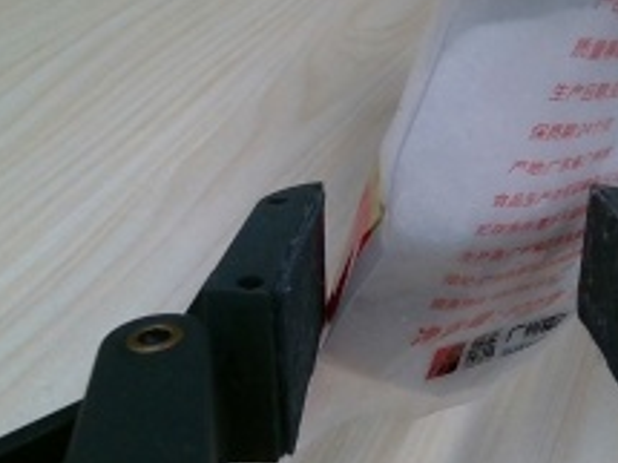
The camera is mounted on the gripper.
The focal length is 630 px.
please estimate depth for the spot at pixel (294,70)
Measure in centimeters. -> approx. 33.6 cm
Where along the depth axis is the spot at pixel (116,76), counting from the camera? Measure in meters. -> approx. 0.324 m
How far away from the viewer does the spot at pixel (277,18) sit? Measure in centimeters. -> approx. 36.5 cm
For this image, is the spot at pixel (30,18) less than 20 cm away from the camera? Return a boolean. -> false
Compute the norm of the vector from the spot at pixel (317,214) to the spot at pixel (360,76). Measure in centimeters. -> approx. 24.7 cm
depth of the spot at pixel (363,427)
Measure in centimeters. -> approx. 21.4 cm
